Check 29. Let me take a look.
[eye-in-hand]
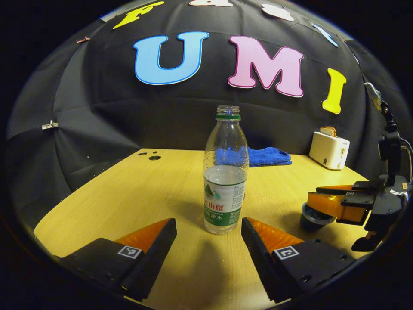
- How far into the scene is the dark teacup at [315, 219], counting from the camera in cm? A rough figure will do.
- The camera is 16cm from the dark teacup at [315, 219].
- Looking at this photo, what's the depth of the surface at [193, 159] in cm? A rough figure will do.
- Depth: 53cm.
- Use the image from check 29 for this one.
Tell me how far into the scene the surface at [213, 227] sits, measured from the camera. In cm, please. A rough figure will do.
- Close to 20cm.
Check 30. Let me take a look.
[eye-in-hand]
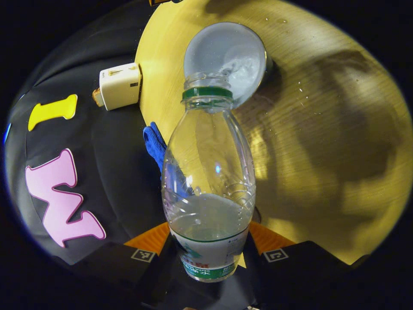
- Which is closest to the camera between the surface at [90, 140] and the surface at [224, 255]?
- That would be the surface at [224, 255].
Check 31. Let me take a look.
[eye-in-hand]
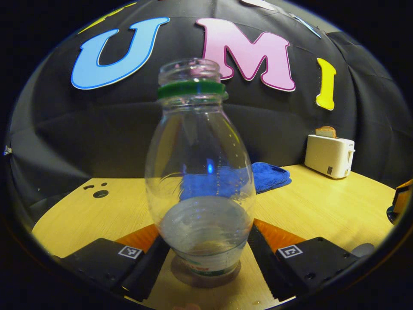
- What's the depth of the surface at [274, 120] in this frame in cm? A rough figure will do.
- Somewhere near 46cm.
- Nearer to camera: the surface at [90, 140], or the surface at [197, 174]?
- The surface at [197, 174], it seems.
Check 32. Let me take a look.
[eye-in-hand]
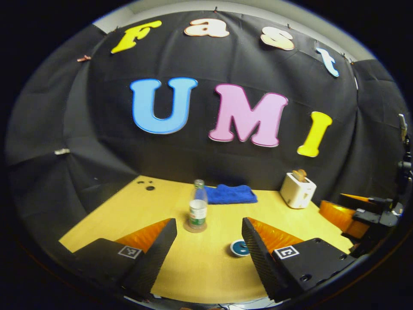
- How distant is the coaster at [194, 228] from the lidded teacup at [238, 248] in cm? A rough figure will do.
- That's roughly 18cm.
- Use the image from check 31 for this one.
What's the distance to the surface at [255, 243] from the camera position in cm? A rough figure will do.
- Depth: 9cm.
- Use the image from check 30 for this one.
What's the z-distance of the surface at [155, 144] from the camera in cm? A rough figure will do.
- Roughly 38cm from the viewpoint.
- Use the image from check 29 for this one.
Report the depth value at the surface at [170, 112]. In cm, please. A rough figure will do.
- Estimated at 52cm.
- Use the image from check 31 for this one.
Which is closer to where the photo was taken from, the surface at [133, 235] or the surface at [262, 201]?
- The surface at [133, 235] is the nearer one.
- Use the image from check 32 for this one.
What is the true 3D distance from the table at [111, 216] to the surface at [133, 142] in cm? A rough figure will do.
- I'd say 44cm.
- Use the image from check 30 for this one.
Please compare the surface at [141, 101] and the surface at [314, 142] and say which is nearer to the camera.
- Pretty sure it's the surface at [314, 142].
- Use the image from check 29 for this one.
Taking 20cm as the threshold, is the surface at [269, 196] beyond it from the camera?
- yep
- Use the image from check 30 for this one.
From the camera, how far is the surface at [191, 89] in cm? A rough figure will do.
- Somewhere near 7cm.
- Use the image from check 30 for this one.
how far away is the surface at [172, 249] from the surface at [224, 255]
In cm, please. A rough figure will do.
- ~4cm
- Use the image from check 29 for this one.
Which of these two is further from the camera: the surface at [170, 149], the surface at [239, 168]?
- Probably the surface at [170, 149].
